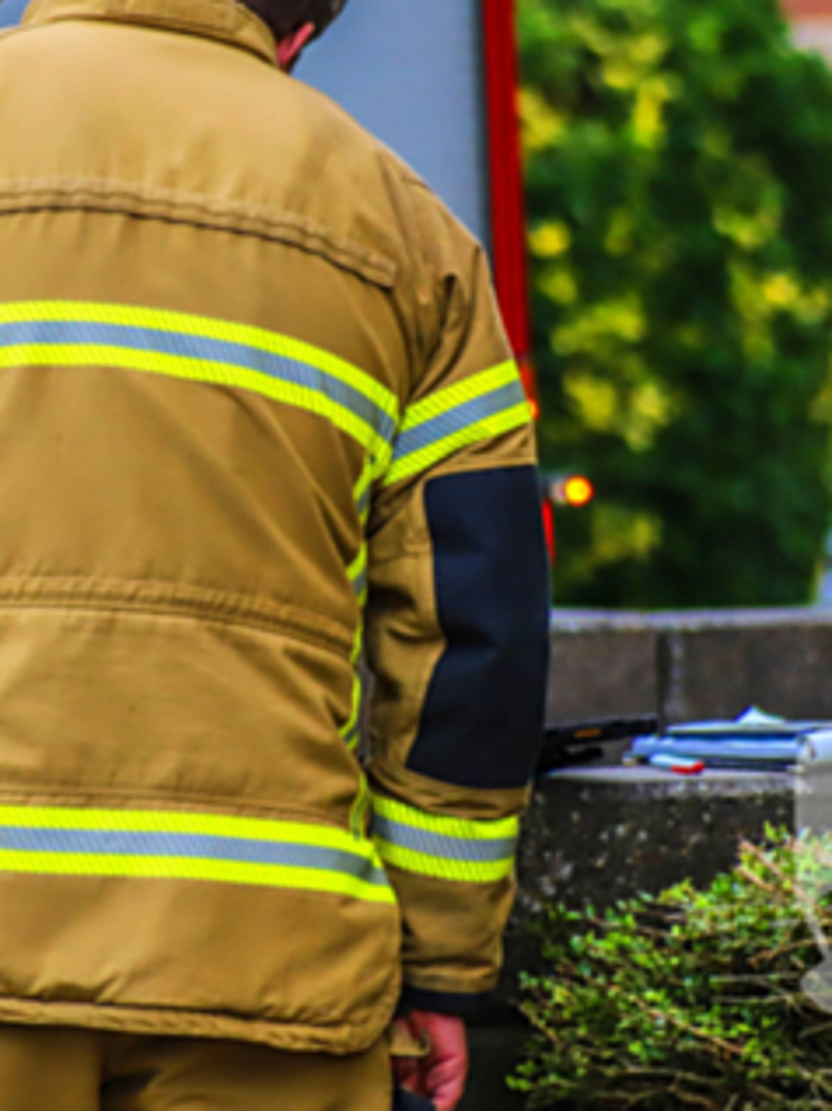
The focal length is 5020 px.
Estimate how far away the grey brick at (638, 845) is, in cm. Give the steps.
Endpoints: (522, 827), (793, 827)
Actual span ≈ 36.6 cm
Span in pixels = 793 − 522 = 271 px
Distance = focal length × actual span / span in pixels = 5020 × 36.6 / 271 = 678.0 cm
